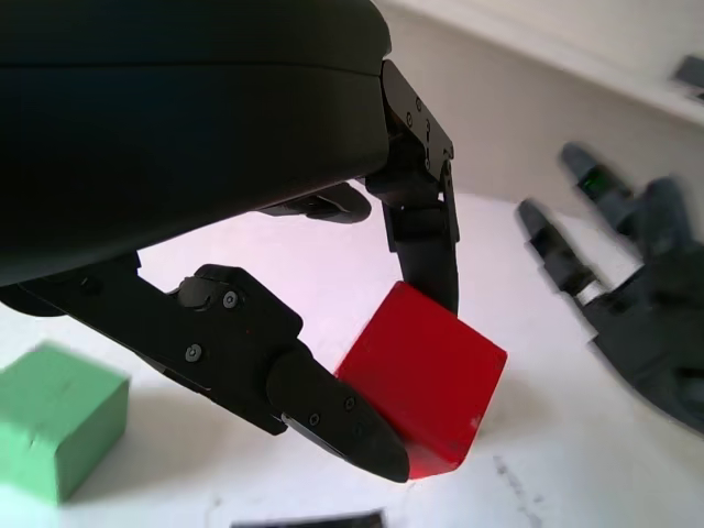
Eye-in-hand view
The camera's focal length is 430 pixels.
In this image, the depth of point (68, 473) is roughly 0.175 m.
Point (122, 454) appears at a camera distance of 0.206 m.
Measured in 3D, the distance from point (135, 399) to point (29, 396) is 0.068 m.
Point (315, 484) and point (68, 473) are 0.114 m apart.
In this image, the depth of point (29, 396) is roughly 0.167 m.
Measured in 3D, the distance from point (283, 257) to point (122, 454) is 0.202 m.
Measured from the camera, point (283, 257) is 0.376 m away.
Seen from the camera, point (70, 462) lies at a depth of 0.173 m.
